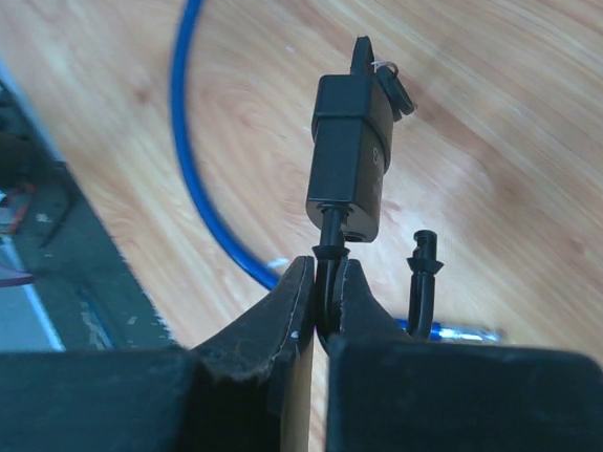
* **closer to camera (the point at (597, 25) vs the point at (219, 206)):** the point at (597, 25)
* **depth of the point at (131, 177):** 42 cm
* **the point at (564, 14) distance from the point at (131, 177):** 36 cm
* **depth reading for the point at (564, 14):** 24 cm
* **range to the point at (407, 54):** 29 cm
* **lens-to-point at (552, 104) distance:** 24 cm
